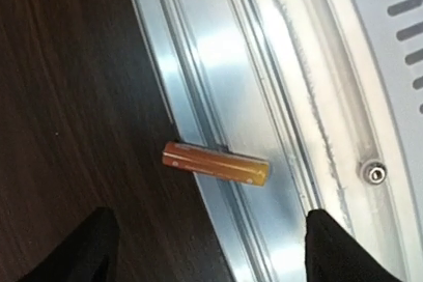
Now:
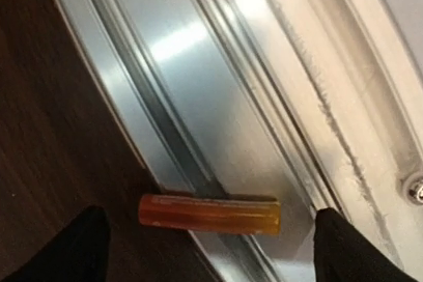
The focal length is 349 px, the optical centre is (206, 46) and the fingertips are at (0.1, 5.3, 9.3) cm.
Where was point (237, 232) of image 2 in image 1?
[232, 179]
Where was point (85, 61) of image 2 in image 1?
[144, 38]
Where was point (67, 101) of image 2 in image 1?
[124, 65]
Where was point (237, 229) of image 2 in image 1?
[232, 177]
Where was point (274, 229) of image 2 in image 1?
[260, 181]
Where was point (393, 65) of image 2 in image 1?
[364, 76]
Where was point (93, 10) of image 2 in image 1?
[158, 3]
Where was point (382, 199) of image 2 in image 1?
[343, 176]
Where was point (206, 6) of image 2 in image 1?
[240, 14]
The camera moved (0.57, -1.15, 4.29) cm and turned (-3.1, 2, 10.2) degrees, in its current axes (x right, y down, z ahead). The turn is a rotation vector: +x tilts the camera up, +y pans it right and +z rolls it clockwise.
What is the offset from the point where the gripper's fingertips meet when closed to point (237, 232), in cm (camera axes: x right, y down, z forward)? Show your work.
In image 1: (232, 179)
Lens distortion: too large to triangulate
Depth ~ 9.6 cm
Right of the camera ~ 0.9 cm
Down from the camera ~ 5.7 cm
Offset = (right, down, depth) - fingertips = (0.9, 5.7, 9.6) - (0.1, 5.3, 9.3) = (0.8, 0.4, 0.3) cm
If I closed now, would that point be between the fingertips? yes
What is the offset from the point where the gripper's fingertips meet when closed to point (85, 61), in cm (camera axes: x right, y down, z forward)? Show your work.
In image 1: (144, 38)
Lens distortion: too large to triangulate
Depth ~ 11.1 cm
Right of the camera ~ -4.0 cm
Down from the camera ~ 0.5 cm
Offset = (right, down, depth) - fingertips = (-4.0, 0.5, 11.1) - (0.1, 5.3, 9.3) = (-4.1, -4.8, 1.8) cm
If I closed now, would that point be between the fingertips? no
